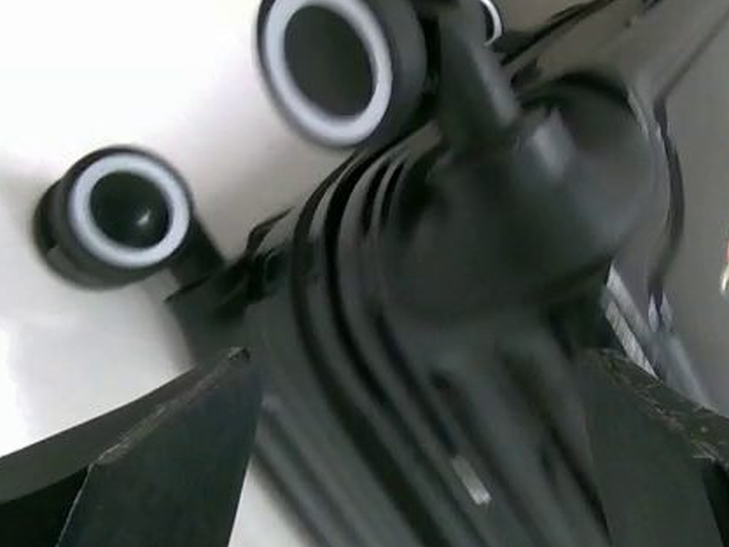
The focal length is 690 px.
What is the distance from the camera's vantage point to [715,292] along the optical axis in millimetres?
231

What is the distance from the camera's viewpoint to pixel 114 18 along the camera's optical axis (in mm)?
361

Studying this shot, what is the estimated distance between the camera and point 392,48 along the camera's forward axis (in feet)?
0.596

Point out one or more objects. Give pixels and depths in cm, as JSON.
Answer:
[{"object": "wheel", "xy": [326, 53], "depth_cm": 19.3}]

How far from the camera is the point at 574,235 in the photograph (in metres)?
0.191

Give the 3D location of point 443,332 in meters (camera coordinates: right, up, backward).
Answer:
(0.025, -0.019, -0.216)

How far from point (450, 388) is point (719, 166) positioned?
0.480 feet

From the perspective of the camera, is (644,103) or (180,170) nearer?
(644,103)

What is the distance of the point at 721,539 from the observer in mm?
71

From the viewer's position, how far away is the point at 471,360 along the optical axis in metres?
0.213

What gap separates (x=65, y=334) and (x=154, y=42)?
6.37 inches

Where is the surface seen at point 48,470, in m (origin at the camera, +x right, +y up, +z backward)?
(-0.038, -0.024, -0.086)

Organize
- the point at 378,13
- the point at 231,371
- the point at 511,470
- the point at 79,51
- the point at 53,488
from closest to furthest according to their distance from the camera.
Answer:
the point at 53,488 → the point at 231,371 → the point at 378,13 → the point at 511,470 → the point at 79,51

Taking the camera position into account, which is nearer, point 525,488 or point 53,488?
point 53,488

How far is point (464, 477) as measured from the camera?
0.236 meters

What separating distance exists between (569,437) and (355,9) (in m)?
0.140

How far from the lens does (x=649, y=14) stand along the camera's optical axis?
0.280m

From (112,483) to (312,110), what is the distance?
5.34 inches
